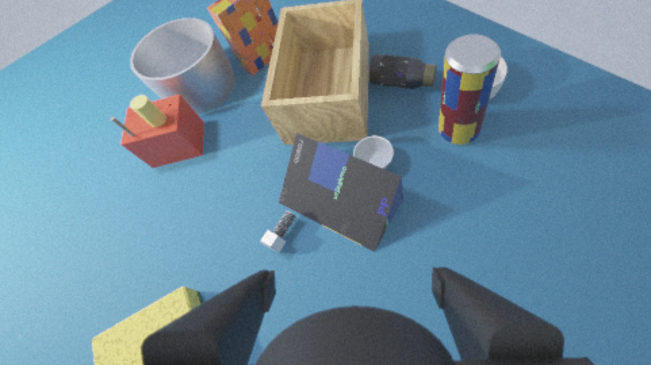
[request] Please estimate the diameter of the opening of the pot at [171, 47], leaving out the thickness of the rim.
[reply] around 5 inches
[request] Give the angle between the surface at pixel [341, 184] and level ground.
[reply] around 38 deg
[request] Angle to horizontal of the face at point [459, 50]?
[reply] around 1 deg
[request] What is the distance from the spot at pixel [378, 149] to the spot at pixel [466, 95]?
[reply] around 5 inches
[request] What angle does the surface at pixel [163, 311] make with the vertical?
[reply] around 90 deg
